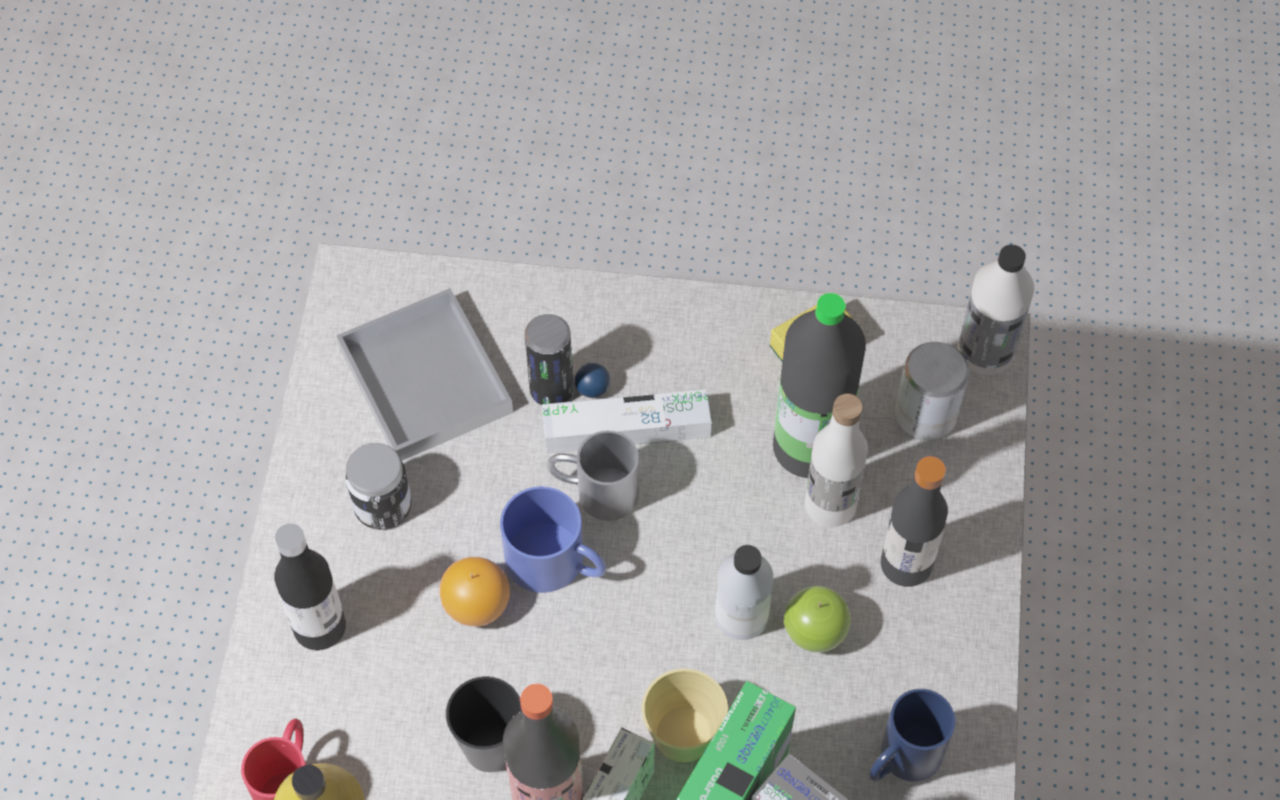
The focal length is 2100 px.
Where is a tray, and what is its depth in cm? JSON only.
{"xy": [424, 374], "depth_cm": 250.6}
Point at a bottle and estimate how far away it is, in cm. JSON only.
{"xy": [744, 593], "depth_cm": 224.3}
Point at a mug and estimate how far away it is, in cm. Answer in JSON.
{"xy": [915, 736], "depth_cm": 228.1}
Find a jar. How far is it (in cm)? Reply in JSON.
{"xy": [378, 486], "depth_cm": 232.6}
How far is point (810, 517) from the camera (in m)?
2.415
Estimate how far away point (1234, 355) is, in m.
3.564
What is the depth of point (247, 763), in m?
2.173
